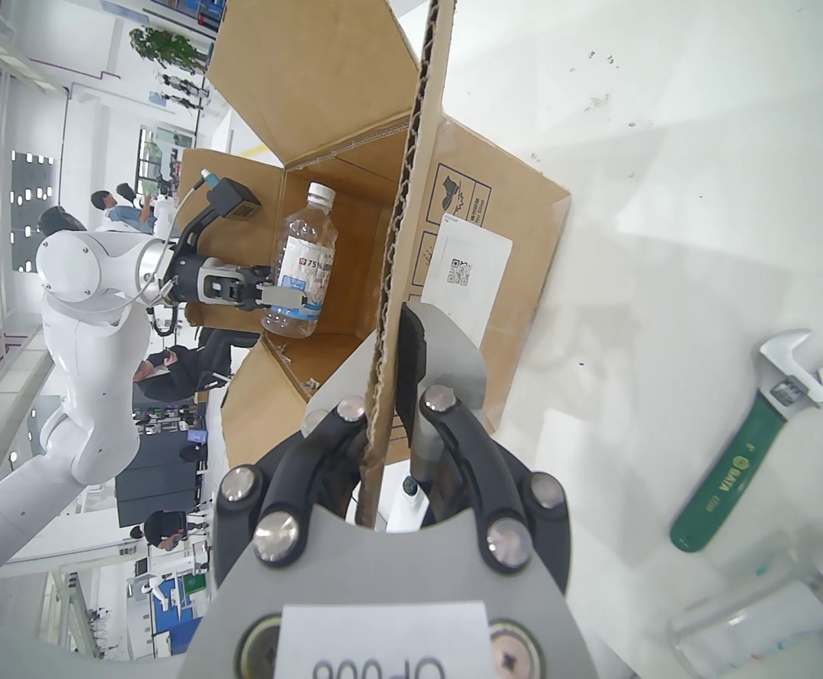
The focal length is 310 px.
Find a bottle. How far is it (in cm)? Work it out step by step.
Pixel: (302, 271)
Edges: (286, 337), (320, 183)
Size in pixels = √((320 − 286)² + (337 − 183)²) = 158 px
Physical size ≈ 18.3 cm
Distance = focal length × physical size ÷ size in pixels = 310 × 18.3 ÷ 158 = 35.9 cm
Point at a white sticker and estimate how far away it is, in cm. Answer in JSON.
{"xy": [466, 258], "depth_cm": 18.2}
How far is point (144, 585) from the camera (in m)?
4.259
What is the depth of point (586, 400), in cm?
24.3
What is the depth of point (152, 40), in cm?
382.0
